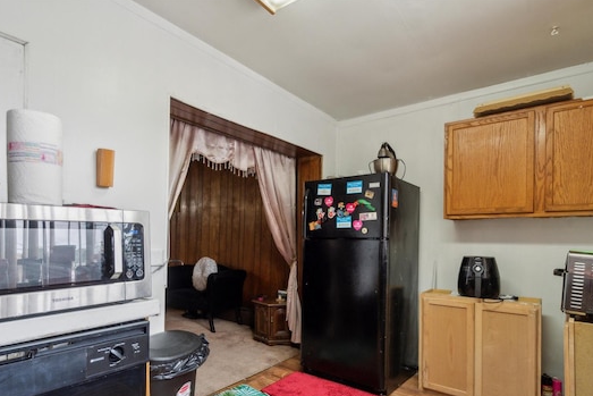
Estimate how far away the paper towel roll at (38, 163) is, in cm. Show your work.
Endpoints: (32, 110), (34, 204)
True size: about 29.8 cm
Apparent size = sqrt((34 - 32)^2 + (204 - 110)^2) = 94 px
Focal length: about 330 px
Distance from the camera = focal length * true size / apparent size = 330 * 29.8 / 94 = 104.6 cm
